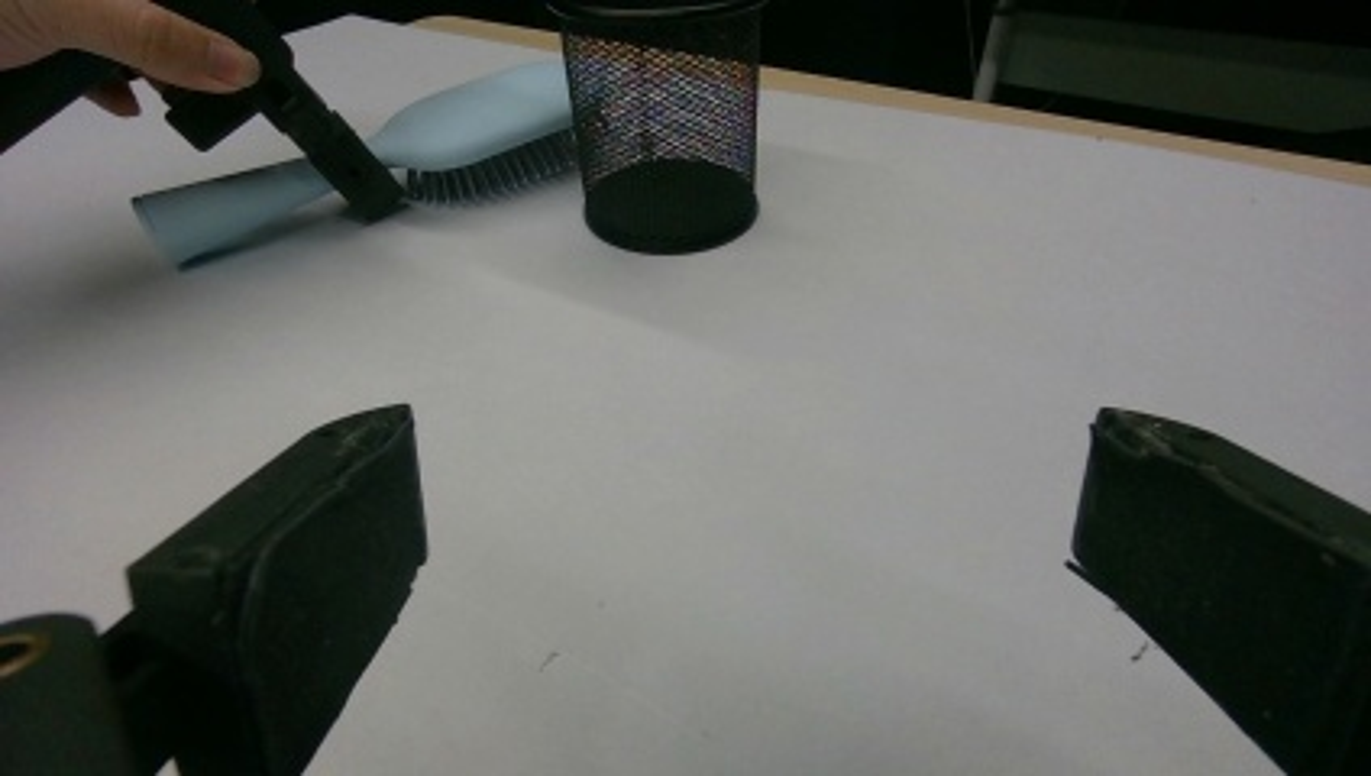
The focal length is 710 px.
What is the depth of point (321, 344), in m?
0.27
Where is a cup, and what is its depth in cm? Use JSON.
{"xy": [664, 56], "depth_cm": 25.5}
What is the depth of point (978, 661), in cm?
17.2
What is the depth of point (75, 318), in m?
0.29
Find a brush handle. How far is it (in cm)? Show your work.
Position in the image: (198, 218)
Endpoints: (227, 175), (242, 238)
Apparent size = √((242 - 227)² + (238 - 175)²) = 65 px
Physical size ≈ 2.7 cm
Distance = focal length · physical size / apparent size = 710 · 2.7 / 65 = 29.5 cm
